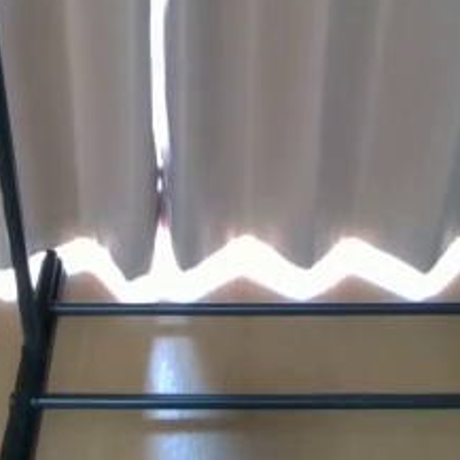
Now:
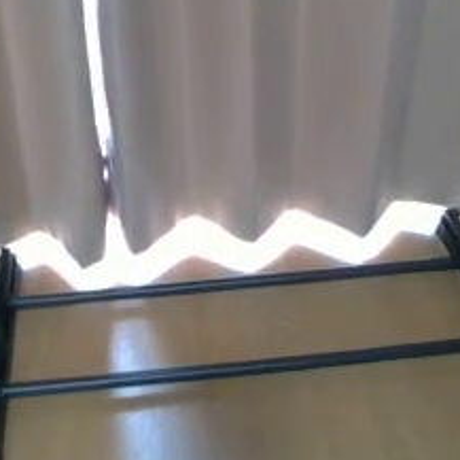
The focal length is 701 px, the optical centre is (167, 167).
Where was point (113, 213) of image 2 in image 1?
[164, 225]
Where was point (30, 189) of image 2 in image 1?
[80, 194]
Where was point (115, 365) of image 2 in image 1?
[154, 385]
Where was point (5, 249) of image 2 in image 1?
[51, 252]
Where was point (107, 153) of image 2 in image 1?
[162, 164]
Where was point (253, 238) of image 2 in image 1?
[307, 264]
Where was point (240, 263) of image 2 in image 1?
[292, 290]
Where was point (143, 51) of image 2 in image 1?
[209, 63]
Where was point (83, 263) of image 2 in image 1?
[129, 275]
